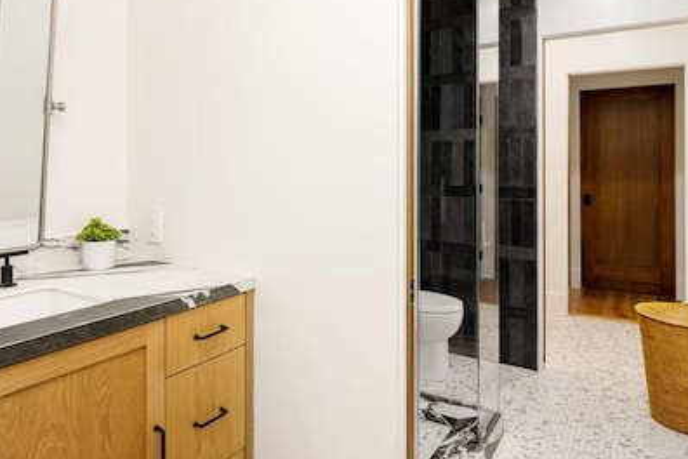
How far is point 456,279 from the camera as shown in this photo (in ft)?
8.53

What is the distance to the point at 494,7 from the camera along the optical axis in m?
2.63

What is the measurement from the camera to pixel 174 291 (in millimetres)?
1452

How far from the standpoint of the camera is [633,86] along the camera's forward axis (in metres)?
4.63

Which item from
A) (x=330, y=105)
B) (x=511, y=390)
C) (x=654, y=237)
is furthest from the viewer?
(x=654, y=237)

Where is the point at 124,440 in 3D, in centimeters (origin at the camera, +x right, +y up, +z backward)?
(-54, -52, -131)

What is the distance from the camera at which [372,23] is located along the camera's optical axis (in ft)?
4.46

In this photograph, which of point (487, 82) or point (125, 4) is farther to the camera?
point (487, 82)

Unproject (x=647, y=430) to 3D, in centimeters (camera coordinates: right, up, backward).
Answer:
(145, -94, -250)

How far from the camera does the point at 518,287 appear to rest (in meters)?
3.23

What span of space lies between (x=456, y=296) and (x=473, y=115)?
3.01ft

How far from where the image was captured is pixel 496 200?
310cm

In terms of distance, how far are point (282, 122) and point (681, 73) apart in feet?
14.8

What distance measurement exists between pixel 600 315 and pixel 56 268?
4.08 metres

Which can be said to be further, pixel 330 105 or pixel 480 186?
pixel 480 186

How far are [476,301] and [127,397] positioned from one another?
1800 mm

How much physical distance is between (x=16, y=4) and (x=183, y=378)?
1306 millimetres

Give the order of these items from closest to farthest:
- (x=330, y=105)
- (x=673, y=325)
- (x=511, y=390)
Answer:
(x=330, y=105) < (x=673, y=325) < (x=511, y=390)

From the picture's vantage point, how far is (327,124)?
1.47 m

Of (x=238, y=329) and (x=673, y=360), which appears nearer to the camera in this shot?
(x=238, y=329)

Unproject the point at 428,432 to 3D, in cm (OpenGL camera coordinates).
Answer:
(38, -90, -237)

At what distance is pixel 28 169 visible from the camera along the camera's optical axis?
1.68 m

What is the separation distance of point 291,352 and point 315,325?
13 centimetres
